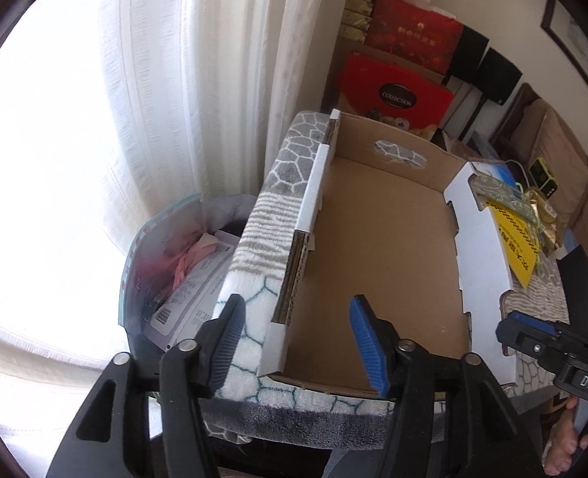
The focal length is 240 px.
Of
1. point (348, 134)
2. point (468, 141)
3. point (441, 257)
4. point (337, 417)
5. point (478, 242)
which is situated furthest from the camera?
point (468, 141)

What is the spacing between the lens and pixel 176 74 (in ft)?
0.718

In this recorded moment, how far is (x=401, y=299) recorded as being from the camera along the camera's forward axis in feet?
0.587

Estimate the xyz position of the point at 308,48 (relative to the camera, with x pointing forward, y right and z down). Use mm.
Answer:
(264, 21, -282)

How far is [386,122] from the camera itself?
616mm

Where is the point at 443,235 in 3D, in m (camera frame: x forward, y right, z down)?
(0.224, 0.166, -0.004)

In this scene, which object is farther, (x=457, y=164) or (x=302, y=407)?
(x=457, y=164)

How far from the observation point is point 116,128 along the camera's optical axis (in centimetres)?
21.3

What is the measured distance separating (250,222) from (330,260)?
0.259 feet

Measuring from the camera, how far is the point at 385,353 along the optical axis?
68 millimetres

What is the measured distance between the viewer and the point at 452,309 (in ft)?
0.581

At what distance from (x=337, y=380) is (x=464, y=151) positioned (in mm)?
893

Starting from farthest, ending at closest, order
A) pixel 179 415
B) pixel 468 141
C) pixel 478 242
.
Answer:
pixel 468 141 → pixel 478 242 → pixel 179 415

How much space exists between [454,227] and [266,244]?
0.218 m

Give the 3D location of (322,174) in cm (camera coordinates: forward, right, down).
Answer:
(16.1, 2.0, -4.5)

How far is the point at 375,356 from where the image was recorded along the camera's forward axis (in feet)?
0.233

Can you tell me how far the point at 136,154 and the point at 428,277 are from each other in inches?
15.59

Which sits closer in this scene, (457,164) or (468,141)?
(457,164)

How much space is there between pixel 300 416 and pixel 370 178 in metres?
0.243

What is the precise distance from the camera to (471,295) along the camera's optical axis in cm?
17.4

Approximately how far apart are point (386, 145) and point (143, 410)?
0.291 metres

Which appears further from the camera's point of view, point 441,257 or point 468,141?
point 468,141

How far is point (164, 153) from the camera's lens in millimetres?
302
